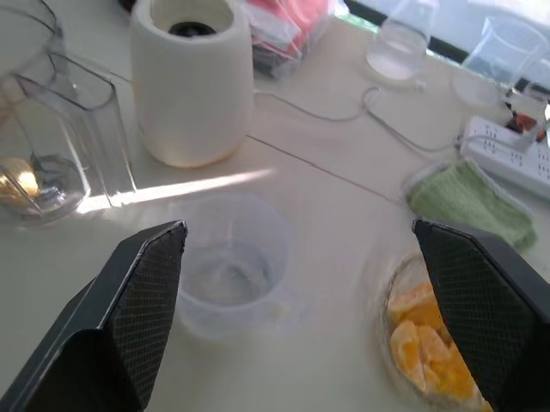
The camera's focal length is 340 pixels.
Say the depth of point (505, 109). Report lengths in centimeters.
56.6 centimeters.
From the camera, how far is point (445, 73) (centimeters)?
60.4 centimeters.
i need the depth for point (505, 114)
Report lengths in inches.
21.9 inches.
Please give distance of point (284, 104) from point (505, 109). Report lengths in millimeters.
384 millimeters.
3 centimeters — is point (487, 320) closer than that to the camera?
No.
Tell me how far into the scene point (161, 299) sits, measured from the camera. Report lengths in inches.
3.1 inches.
